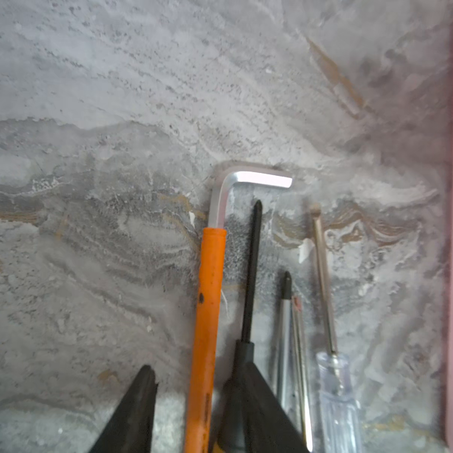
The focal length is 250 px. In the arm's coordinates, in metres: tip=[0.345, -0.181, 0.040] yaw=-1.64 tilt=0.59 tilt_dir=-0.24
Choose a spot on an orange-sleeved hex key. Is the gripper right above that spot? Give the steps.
Orange-sleeved hex key: pixel (208, 306)
Spot straight below the gripper: (189, 358)
Error right in the image ~ 0.009 m
Error up in the image ~ 0.022 m
Image right, in the arm's axes = (cos(yaw), sin(yaw)) = (cos(-1.64), sin(-1.64)) = (-0.069, -0.998)
Image up, in the arm's axes = (-sin(yaw), cos(yaw)) = (0.998, -0.069)
Move = error right * image right + error up * image up = 0.009 * (-0.069, -0.998) + 0.022 * (0.998, -0.069) = (0.021, -0.010) m
Goal = tip + move = (0.345, -0.181) + (0.021, -0.010) = (0.366, -0.191) m
Length of the move = sqrt(0.021**2 + (-0.010)**2) = 0.023 m
Lined up (within 0.02 m)? 0.023 >= 0.02, so no
